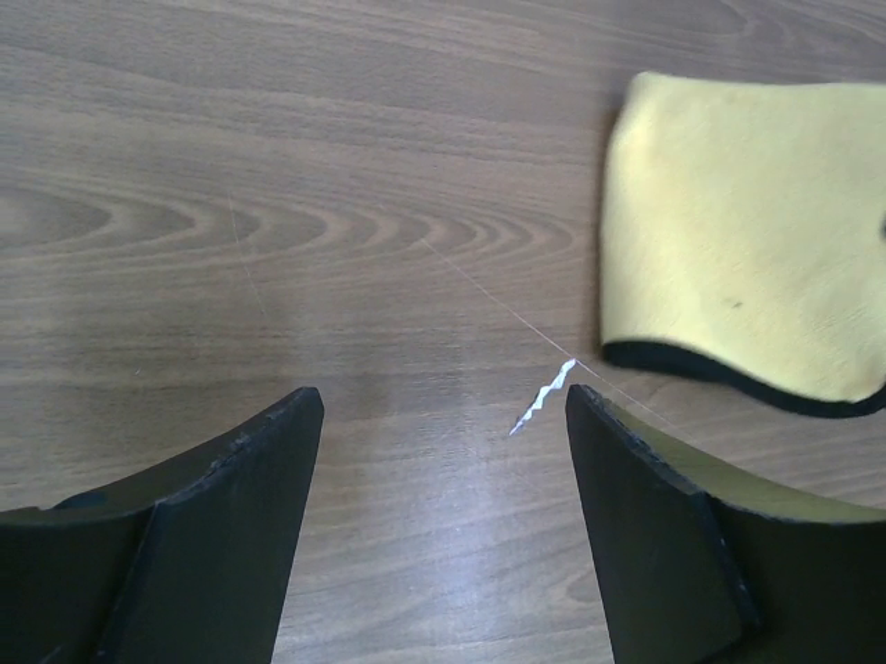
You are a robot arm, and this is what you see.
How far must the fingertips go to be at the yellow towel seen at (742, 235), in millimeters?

197

